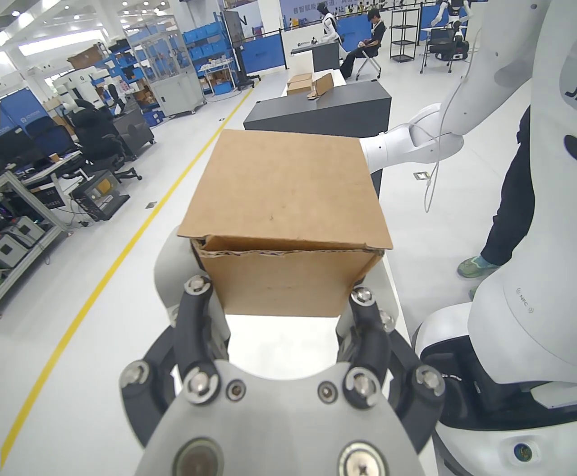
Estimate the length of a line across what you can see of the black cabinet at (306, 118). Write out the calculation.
True span ≈ 72.6 cm
Edges: (245, 128), (390, 105)
Span in pixels = sqrt((390 - 245)^2 + (128 - 105)^2) = 147 px
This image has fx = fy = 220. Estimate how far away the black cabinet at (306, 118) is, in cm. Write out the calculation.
Distance = focal length * true span / span in pixels = 220 * 72.6 / 147 = 108.7 cm
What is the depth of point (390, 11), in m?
4.558
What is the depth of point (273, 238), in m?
0.082
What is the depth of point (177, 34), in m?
4.680
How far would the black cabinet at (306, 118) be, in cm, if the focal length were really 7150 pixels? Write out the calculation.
Distance = focal length * true span / span in pixels = 7150 * 72.6 / 147 = 3531.2 cm
